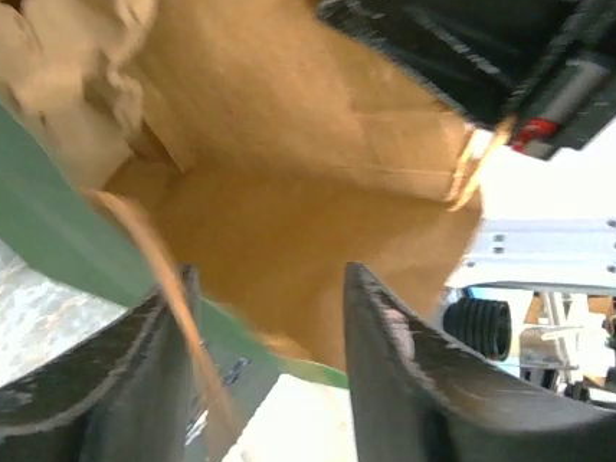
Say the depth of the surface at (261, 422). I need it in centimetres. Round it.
60 centimeters
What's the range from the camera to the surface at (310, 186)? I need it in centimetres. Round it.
32 centimeters
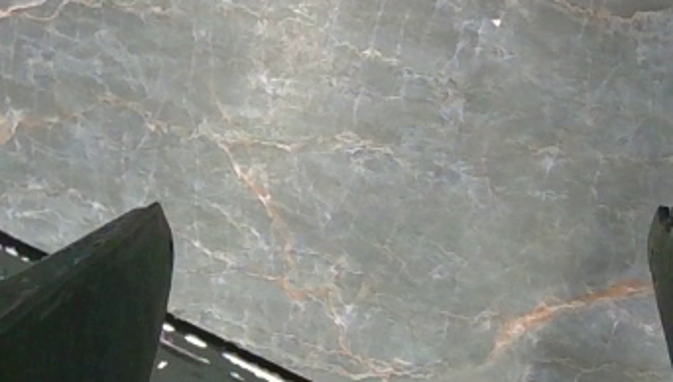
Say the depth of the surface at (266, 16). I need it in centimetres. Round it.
37 centimeters
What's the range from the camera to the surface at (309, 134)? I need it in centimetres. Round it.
38 centimeters
